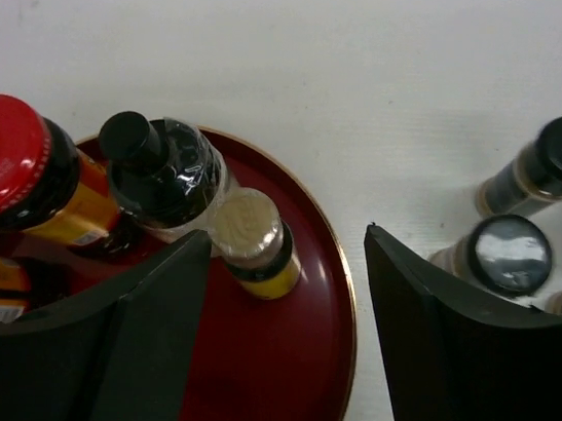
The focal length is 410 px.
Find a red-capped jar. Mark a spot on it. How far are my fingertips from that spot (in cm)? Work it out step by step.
Where the fingertips would meet: pixel (286, 237), depth ≈ 14.9 cm
Red-capped jar: pixel (34, 186), depth ≈ 19.5 cm
Ahead = object depth - fingertip depth = 19.5 - 14.9 = 4.6 cm
Right of the fingertips ≈ -12.5 cm
Down from the fingertips ≈ -1.9 cm
Distance = sqrt(ahead^2 + right^2 + down^2) = sqrt(4.6^2 + (-12.5)^2 + (-1.9)^2) = 13.5 cm
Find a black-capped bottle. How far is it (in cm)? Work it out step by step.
Location: (169, 177)
Edges: (123, 208), (199, 131)
Size in pixels = sqrt((199 - 123)^2 + (208 - 131)^2) = 108 px
Physical size ≈ 5.6 cm
Depth = focal length * physical size / size in pixels = 410 * 5.6 / 108 = 21.3 cm
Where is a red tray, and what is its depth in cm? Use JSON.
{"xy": [273, 364], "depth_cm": 27.9}
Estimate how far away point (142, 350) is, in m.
0.087
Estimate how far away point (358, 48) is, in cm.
36.3
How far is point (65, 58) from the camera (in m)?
0.382
